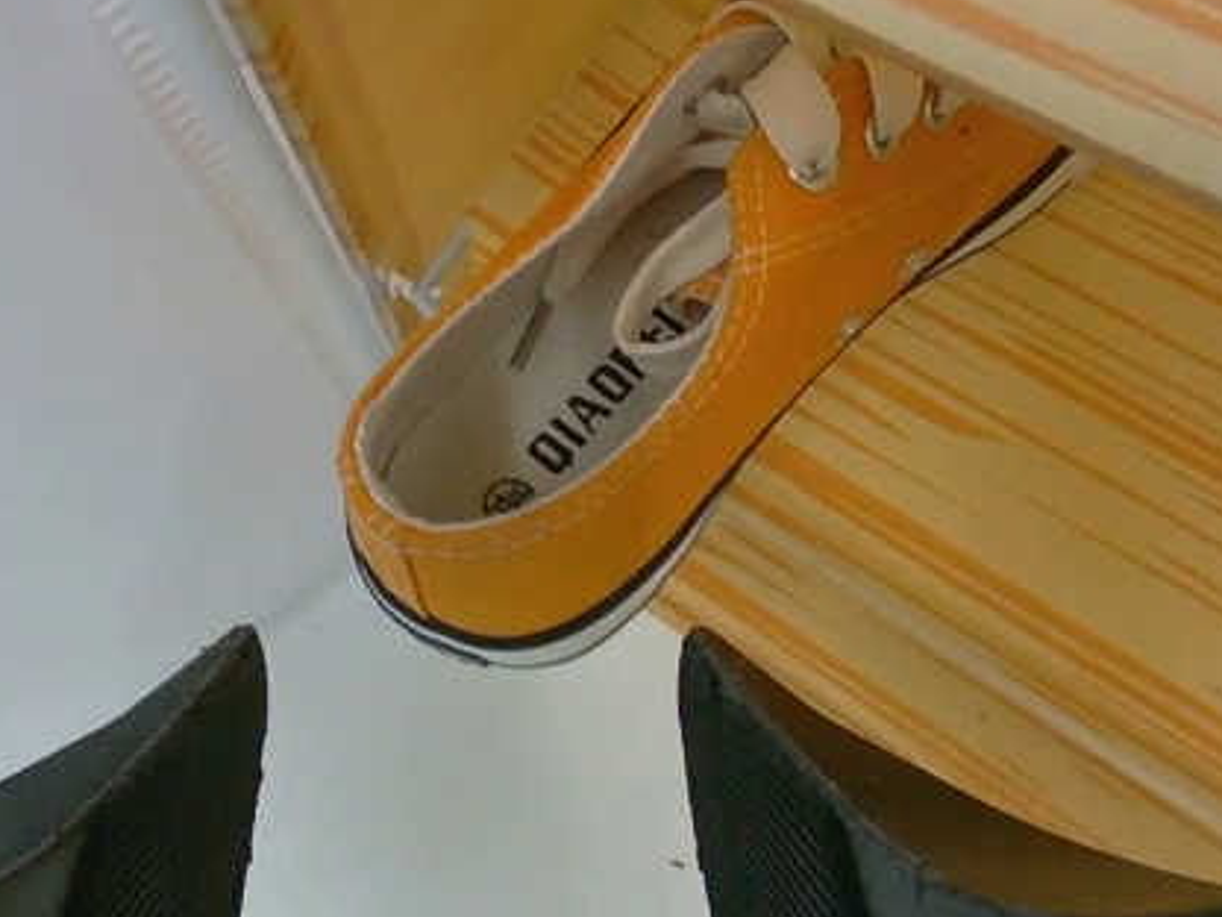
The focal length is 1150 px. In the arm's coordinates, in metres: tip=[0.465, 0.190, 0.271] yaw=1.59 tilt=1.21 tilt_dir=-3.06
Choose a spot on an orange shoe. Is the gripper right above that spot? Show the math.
Orange shoe: at (536, 457)
Where the gripper would land: (587, 807)
Offset right in the picture ~ 0.002 m
Offset up in the picture ~ 0.059 m
Picture right, in the arm's axes = (cos(yaw), sin(yaw)) = (cos(1.59), sin(1.59)) = (-0.019, 1.000)
Picture up, in the arm's axes = (-sin(yaw), cos(yaw)) = (-1.000, -0.019)
Move = offset right * picture right + offset up * picture up = 0.002 * (-0.019, 1.000) + 0.059 * (-1.000, -0.019) = (-0.059, 0.001) m
Target = tip + move = (0.465, 0.190) + (-0.059, 0.001) = (0.406, 0.191) m
Distance to move = sqrt((-0.059)**2 + 0.001**2) = 0.059 m
Lined up (within 0.02 m)? 0.059 >= 0.02, so no
